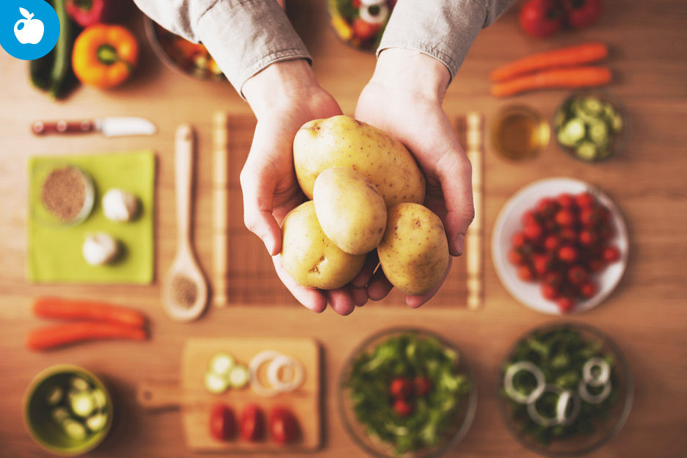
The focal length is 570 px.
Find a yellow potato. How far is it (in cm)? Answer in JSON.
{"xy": [358, 157], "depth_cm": 51.9}
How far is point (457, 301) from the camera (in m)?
0.87
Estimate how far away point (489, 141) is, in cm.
86.3
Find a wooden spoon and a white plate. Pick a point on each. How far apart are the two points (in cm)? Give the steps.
Wooden spoon: pixel (184, 262), depth ≈ 88.1 cm
White plate: pixel (515, 224), depth ≈ 85.8 cm
Gap across the image ≈ 50.6 cm
Depth gap = 88.1 - 85.8 = 2.3 cm
Distance = sqrt(gap across the image^2 + depth gap^2) = sqrt(50.6^2 + 2.3^2) = 50.7 cm
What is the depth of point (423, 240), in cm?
49.0
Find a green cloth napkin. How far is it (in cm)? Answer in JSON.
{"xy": [69, 240], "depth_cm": 90.5}
